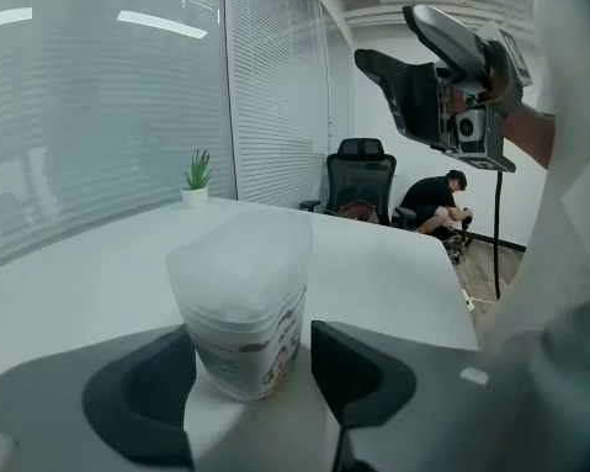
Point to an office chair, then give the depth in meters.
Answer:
[360,170], 1.320 meters

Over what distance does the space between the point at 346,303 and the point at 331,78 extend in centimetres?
182.4

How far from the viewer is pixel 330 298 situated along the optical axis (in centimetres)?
16.0

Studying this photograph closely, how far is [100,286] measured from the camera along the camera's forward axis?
12.8cm

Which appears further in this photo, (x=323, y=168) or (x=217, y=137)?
(x=323, y=168)

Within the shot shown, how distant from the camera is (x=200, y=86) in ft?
1.394

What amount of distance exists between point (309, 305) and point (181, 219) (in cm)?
30.5

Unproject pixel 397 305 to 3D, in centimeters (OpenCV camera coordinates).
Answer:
(9.1, 6.0, 15.3)

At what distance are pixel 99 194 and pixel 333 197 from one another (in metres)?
1.369

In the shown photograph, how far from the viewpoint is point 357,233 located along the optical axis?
0.292 m

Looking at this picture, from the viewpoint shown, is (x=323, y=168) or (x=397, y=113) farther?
(x=323, y=168)

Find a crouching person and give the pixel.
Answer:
(436, 199)

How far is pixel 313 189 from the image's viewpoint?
1332 millimetres

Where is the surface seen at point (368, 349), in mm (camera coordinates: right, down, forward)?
(30, 43, 65)

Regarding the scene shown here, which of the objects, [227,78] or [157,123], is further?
[227,78]

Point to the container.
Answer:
(240, 301)

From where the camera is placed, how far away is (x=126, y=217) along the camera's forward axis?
0.348 metres

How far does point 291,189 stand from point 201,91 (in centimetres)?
68.1

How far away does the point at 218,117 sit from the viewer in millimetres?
518

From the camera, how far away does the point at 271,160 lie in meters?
0.820
